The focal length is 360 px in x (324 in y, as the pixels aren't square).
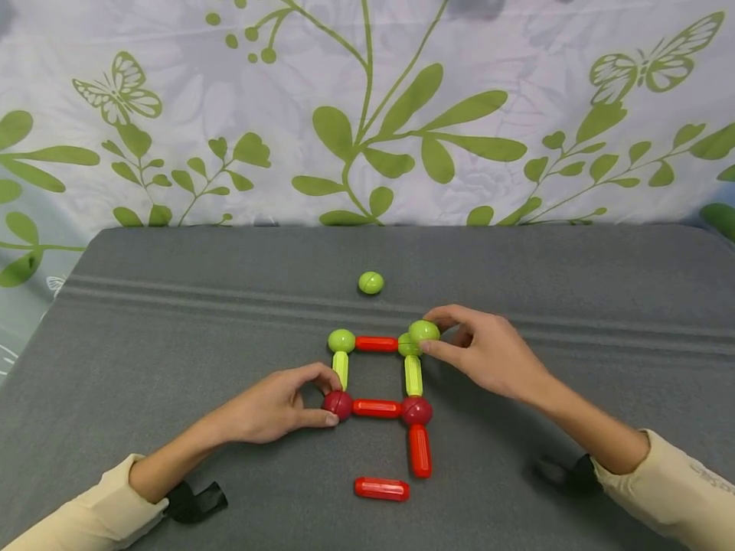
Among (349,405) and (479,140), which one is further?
(479,140)

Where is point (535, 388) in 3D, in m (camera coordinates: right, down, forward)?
(0.143, 0.108, 0.332)

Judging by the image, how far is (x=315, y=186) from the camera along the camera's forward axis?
0.553 meters

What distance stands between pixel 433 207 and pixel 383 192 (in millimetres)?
87

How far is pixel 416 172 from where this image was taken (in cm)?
53.8

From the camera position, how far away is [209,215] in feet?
1.941

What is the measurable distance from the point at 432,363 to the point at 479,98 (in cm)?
35.1

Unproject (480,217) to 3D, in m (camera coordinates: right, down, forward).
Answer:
(0.178, -0.102, 0.607)

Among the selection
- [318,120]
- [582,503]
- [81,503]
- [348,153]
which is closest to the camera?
[81,503]

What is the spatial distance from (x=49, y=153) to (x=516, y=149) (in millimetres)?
668

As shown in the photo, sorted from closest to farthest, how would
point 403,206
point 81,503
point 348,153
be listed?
point 81,503 → point 348,153 → point 403,206

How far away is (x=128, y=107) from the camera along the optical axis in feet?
1.375

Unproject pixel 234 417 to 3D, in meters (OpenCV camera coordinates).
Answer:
(-0.122, 0.145, 0.315)

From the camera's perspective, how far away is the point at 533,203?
1.971 ft

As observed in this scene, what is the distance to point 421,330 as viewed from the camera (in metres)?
0.414

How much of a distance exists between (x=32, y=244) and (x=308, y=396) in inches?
22.48

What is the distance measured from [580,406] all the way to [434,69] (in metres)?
0.401

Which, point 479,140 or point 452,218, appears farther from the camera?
point 452,218

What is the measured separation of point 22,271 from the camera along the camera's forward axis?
530 mm

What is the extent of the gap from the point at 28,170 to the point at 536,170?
75.7cm

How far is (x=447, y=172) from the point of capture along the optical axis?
532 millimetres

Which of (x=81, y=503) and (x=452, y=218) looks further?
(x=452, y=218)

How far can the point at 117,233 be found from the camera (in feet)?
1.892
